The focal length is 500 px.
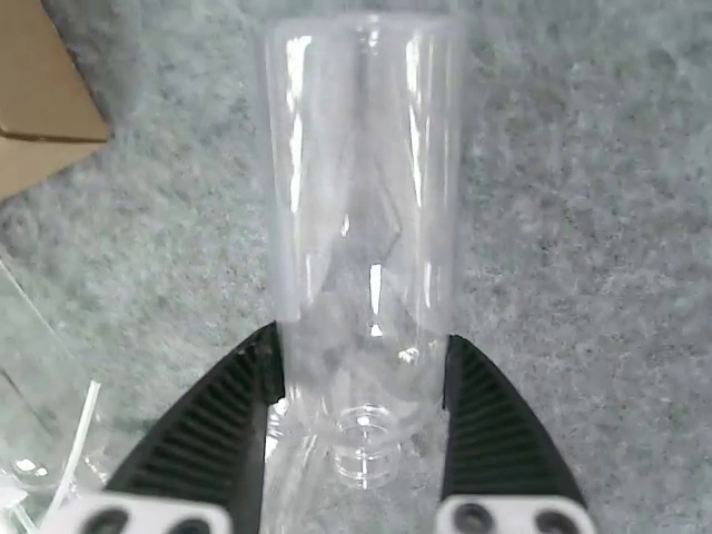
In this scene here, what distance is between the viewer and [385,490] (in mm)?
200

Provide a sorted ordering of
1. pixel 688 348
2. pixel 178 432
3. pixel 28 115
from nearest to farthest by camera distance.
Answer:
pixel 178 432 → pixel 28 115 → pixel 688 348

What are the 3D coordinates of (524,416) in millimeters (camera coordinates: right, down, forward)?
(32, 30, 101)

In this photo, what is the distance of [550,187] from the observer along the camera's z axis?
0.172 metres

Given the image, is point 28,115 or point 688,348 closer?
point 28,115

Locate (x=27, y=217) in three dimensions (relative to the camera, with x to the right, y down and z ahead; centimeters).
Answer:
(-13.4, -2.0, 19.9)

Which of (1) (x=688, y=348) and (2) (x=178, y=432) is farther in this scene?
(1) (x=688, y=348)

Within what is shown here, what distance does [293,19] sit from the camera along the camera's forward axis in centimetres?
17.2

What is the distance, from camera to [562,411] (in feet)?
0.608

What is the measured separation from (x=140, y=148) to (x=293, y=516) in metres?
0.158

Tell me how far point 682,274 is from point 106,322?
216 millimetres

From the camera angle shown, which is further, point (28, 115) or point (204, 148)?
point (204, 148)

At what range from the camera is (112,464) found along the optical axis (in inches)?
8.43

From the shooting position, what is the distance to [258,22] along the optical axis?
174 mm

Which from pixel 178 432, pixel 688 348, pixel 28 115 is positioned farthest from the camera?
pixel 688 348

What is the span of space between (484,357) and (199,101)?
135 millimetres

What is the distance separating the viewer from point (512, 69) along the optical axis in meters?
0.167

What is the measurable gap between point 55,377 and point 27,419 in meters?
0.025

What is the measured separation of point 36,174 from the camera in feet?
0.590

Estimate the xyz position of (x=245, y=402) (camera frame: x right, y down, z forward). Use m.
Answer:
(-0.026, 0.028, 0.106)

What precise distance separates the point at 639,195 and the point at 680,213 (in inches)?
0.58

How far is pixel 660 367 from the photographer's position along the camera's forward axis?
7.03 inches

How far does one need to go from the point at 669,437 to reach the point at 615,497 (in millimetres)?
30
